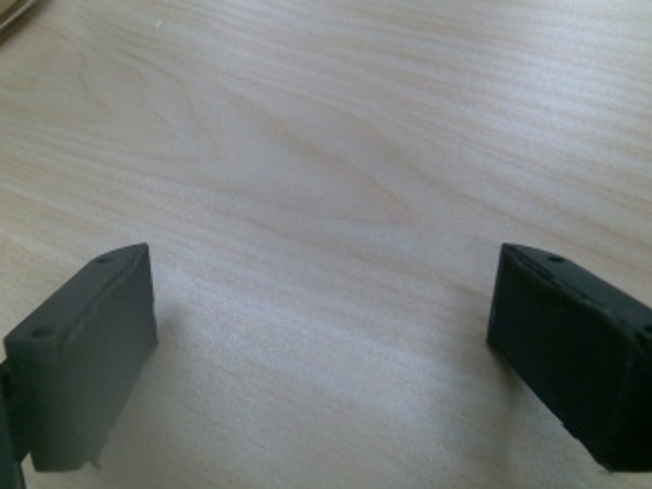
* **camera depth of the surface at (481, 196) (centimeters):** 15
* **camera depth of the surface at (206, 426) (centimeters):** 12
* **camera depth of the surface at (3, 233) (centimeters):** 15
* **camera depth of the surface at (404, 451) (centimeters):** 12
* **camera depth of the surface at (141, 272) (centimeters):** 9
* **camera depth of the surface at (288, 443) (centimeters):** 12
